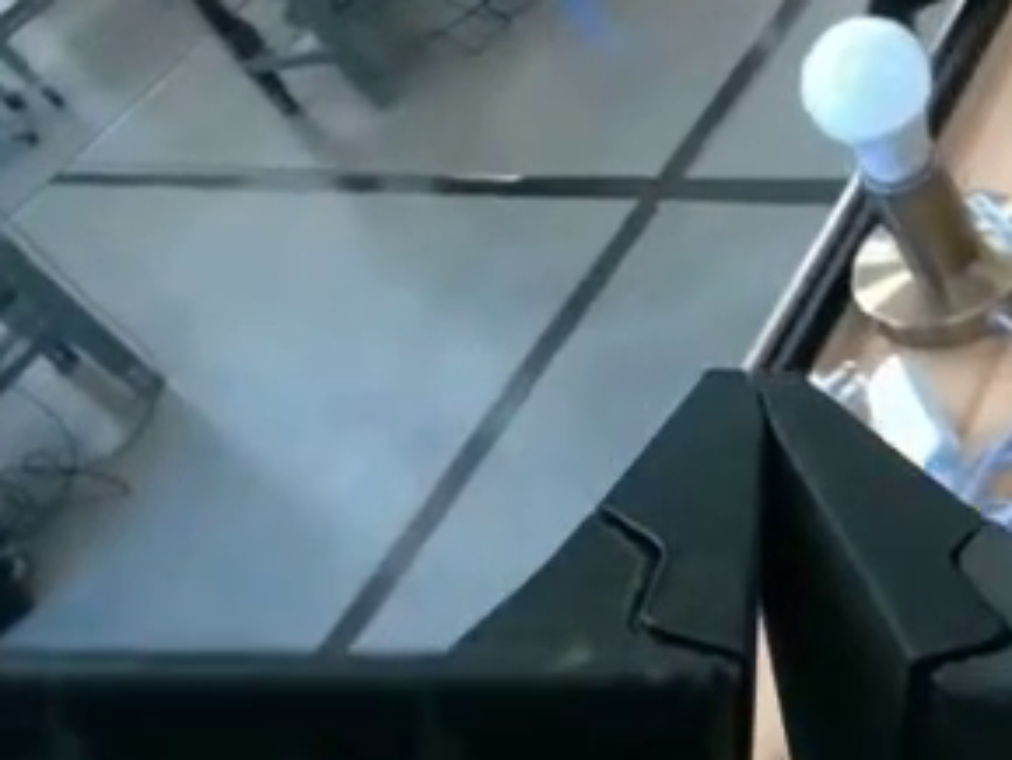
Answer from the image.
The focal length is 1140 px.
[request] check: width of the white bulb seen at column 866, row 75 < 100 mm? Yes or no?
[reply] Yes
